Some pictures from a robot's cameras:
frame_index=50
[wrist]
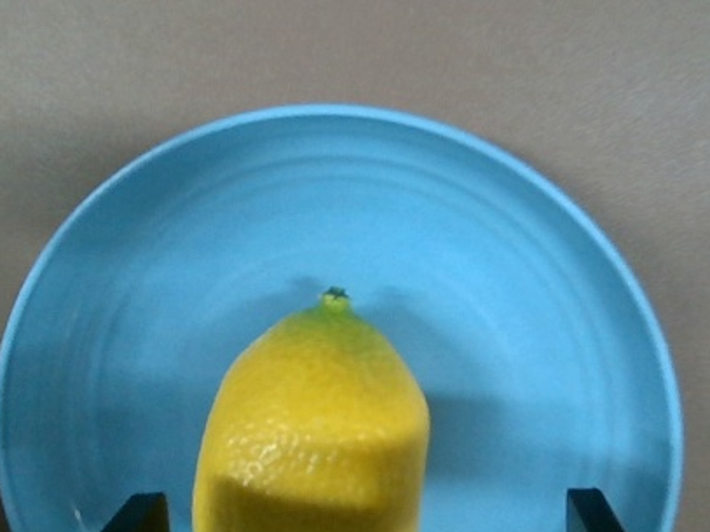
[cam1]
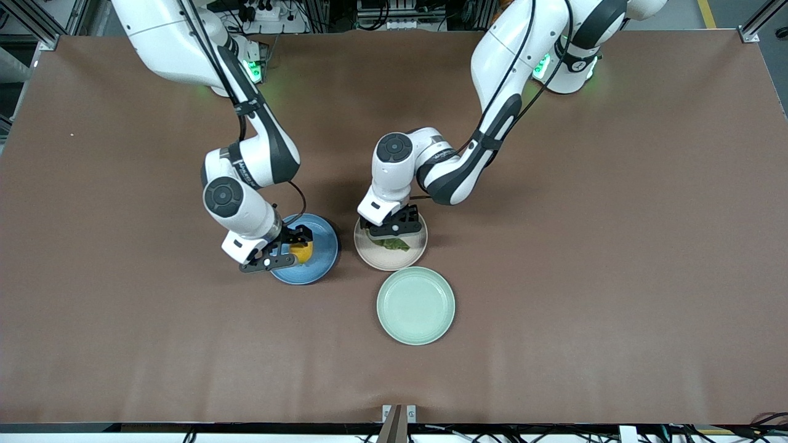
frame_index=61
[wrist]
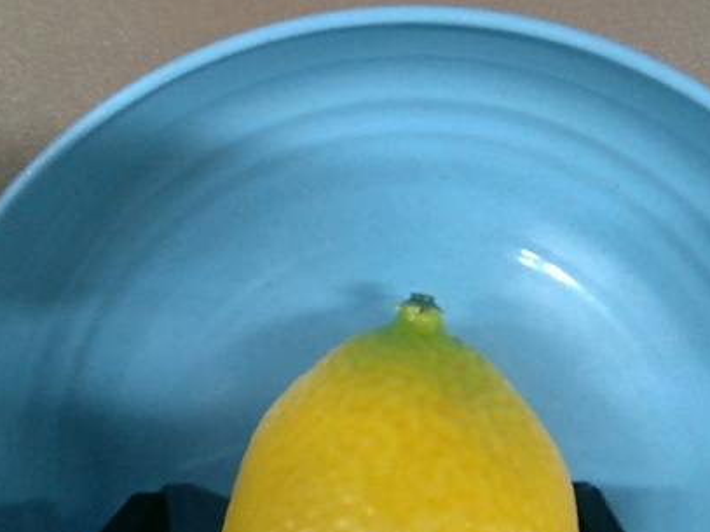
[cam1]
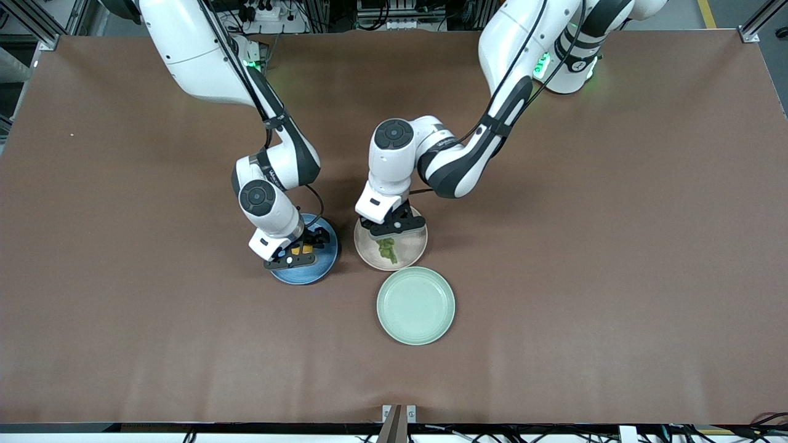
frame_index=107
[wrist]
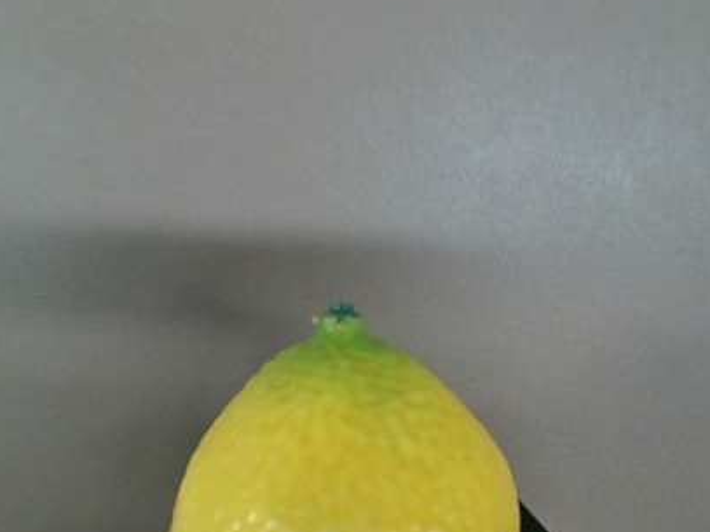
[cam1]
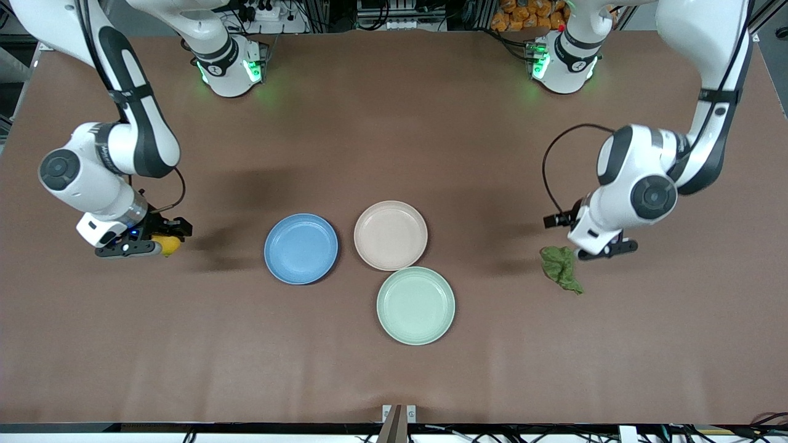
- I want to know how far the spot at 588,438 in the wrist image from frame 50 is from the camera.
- 19.5 cm
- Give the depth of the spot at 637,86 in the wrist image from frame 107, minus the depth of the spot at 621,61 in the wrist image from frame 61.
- 12.3 cm
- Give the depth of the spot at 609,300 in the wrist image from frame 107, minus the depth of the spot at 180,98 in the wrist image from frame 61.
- 11.8 cm
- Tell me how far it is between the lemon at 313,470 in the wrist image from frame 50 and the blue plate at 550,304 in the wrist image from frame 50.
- 8.3 cm
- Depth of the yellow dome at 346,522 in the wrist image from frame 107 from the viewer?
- 9.1 cm
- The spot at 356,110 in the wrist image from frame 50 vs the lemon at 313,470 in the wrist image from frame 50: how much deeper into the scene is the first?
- 2.5 cm
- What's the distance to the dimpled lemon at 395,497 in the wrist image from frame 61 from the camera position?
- 9.2 cm
